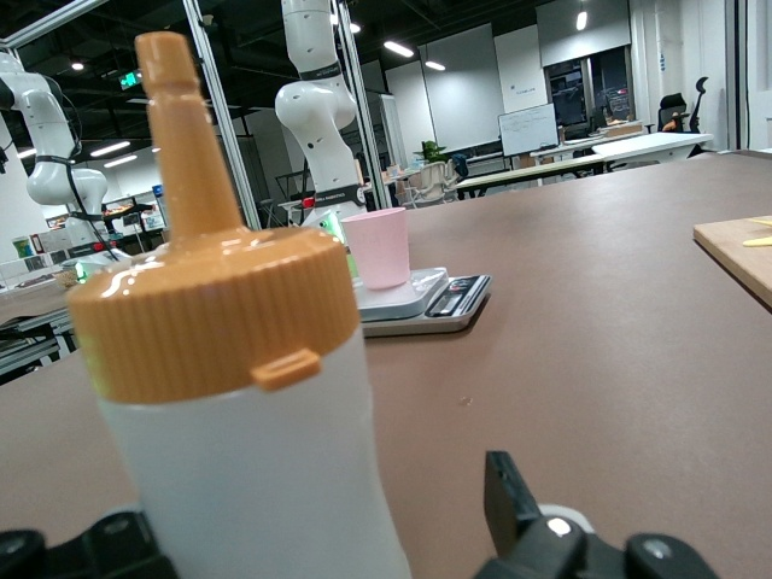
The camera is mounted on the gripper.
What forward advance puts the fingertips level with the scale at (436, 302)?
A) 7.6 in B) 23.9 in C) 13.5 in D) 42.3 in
C
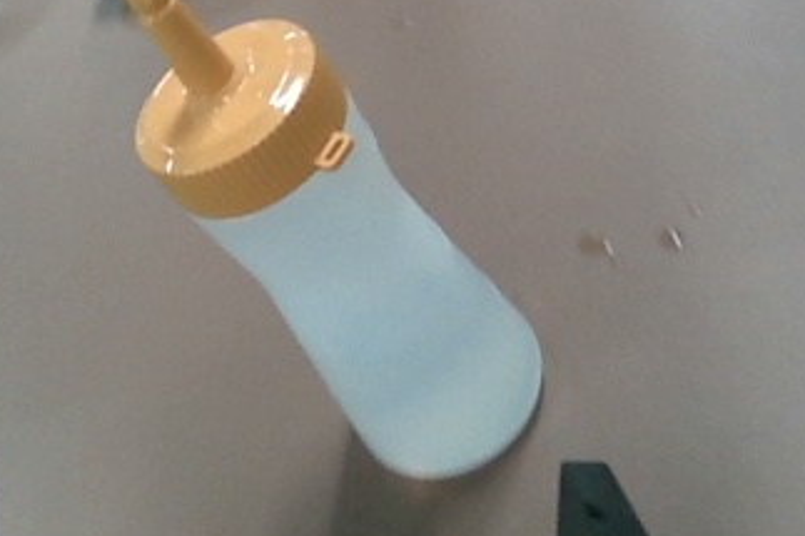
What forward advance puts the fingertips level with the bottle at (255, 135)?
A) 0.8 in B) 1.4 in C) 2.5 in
C
